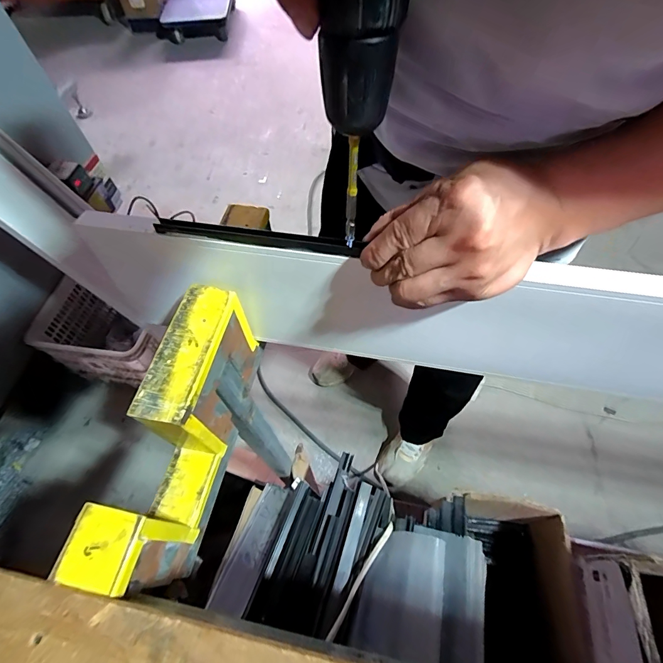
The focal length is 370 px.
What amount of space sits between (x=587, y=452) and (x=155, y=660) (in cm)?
127.6

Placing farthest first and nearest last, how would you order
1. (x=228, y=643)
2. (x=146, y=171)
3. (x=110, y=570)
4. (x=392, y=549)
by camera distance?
(x=146, y=171)
(x=392, y=549)
(x=110, y=570)
(x=228, y=643)

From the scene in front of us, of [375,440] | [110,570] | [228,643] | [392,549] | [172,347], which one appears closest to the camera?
[228,643]

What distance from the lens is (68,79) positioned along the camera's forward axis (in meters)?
2.116

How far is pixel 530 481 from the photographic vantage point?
3.523ft

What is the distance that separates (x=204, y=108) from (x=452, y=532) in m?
2.467

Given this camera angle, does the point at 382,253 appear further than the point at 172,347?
No

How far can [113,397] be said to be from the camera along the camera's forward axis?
1274 mm

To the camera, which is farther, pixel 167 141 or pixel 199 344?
pixel 167 141

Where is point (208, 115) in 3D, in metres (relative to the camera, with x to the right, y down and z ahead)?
(-0.713, -1.246, 2.163)

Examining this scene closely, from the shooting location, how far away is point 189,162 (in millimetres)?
1955

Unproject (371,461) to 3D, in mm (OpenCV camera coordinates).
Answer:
(120, 387, 1112)

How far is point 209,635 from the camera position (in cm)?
19.8

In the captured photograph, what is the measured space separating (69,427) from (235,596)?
99.1cm

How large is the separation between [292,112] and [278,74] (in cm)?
35.1

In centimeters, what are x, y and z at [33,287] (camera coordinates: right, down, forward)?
(-89.7, -13.3, 112.7)

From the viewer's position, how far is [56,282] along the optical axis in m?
1.181

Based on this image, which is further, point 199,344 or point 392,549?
point 392,549

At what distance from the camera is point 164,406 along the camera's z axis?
274 mm

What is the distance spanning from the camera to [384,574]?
553 mm

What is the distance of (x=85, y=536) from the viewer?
0.761 ft

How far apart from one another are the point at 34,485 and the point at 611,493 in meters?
1.716
